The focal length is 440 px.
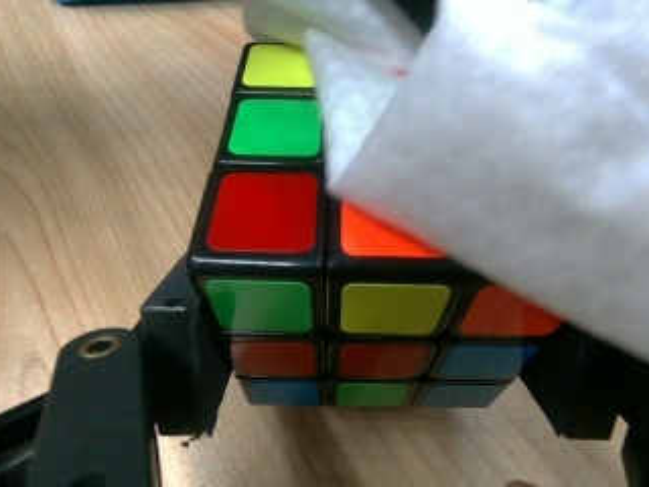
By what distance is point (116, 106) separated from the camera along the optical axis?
0.619 feet

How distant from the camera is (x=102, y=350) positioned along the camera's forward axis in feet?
0.22

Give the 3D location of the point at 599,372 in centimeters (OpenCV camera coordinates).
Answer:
(4.4, 2.1, 7.0)

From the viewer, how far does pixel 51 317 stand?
0.435ft

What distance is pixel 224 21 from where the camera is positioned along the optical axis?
0.755 feet

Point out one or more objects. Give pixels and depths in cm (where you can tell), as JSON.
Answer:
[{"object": "wipe", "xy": [585, 153]}, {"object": "desk", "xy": [27, 153], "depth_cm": 17.1}, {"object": "cube", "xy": [301, 264], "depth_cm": 6.1}]

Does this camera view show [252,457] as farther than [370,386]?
Yes

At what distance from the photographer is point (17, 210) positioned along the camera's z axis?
15.5cm

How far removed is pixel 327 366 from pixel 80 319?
3.53 inches

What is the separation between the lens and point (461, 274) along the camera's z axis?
6.3 cm

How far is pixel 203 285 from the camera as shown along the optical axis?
0.07 m

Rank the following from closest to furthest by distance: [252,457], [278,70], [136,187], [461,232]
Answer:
[461,232]
[278,70]
[252,457]
[136,187]

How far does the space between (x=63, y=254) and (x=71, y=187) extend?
0.03 m

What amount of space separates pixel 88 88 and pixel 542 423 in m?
0.22

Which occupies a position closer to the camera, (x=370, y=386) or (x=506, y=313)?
(x=506, y=313)

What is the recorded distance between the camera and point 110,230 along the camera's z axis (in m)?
0.15

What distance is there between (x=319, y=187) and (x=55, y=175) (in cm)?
14.0

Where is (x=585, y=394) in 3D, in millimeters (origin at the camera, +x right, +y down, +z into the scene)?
(43, 25, 72)
